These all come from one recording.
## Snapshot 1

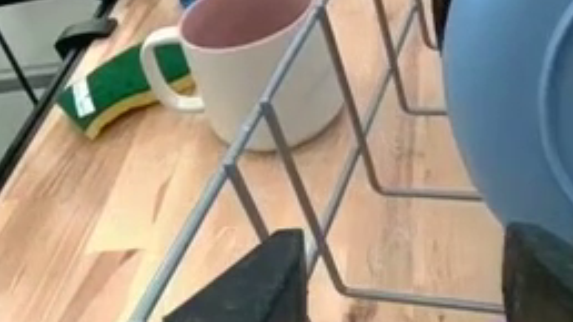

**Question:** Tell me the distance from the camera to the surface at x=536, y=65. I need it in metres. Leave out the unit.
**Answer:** 0.223

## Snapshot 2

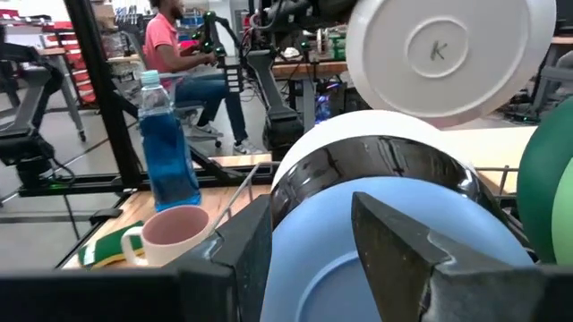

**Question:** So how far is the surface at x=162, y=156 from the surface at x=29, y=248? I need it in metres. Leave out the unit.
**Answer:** 1.991

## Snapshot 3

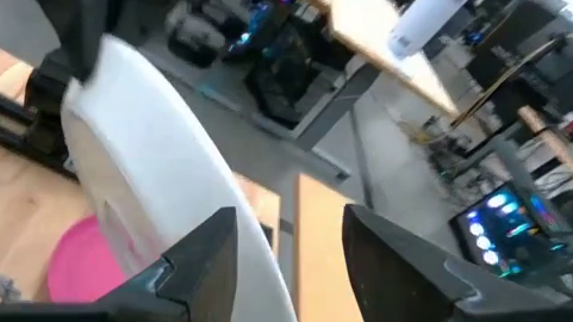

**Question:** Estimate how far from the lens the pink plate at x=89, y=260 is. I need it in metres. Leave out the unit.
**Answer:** 0.470

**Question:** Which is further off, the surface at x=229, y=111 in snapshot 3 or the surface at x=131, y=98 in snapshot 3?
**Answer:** surface at x=229, y=111 in snapshot 3

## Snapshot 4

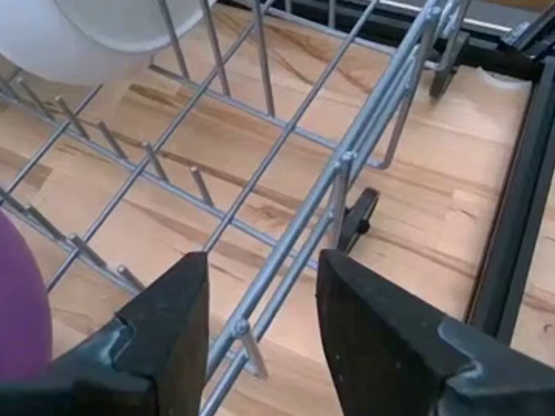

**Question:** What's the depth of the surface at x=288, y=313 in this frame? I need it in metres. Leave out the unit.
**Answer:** 0.296

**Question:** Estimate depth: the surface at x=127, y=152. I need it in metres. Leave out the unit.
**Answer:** 0.345

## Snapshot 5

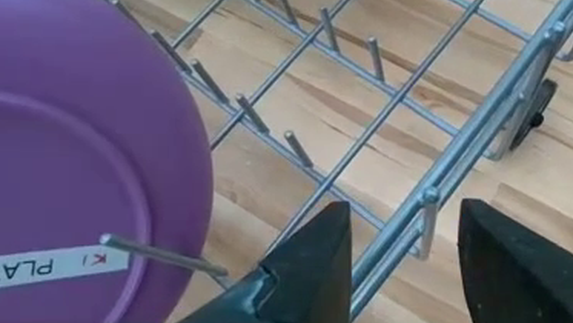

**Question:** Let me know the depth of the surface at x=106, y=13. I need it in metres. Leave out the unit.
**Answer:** 0.173

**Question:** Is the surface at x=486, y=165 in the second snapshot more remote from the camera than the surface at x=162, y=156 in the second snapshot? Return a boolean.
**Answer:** true

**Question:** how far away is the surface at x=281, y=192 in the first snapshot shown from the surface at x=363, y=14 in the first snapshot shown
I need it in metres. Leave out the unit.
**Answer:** 0.211

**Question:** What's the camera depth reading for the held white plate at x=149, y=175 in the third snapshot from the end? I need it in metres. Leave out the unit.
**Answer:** 0.153

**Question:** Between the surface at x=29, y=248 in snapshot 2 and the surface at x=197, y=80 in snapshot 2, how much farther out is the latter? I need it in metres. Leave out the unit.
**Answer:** 0.804

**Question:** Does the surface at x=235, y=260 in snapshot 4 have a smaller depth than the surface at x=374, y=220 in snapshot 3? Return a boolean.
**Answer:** false

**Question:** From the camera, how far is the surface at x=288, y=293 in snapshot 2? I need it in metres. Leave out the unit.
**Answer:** 0.182

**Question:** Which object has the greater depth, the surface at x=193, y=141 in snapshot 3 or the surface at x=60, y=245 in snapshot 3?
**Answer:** surface at x=60, y=245 in snapshot 3

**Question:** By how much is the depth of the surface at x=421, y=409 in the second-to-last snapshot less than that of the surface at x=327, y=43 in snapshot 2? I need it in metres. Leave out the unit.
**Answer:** 2.486

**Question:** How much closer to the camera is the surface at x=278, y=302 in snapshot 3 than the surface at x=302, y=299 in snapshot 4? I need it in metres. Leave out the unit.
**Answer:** 0.154

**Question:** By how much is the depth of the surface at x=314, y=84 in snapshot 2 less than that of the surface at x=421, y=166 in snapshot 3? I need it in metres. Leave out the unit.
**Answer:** 1.510

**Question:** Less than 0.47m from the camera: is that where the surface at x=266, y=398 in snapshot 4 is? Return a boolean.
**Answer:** true

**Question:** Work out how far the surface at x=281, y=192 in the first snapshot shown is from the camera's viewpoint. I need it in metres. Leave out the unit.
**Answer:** 0.473

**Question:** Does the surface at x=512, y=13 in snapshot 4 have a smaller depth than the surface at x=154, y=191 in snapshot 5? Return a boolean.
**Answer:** false

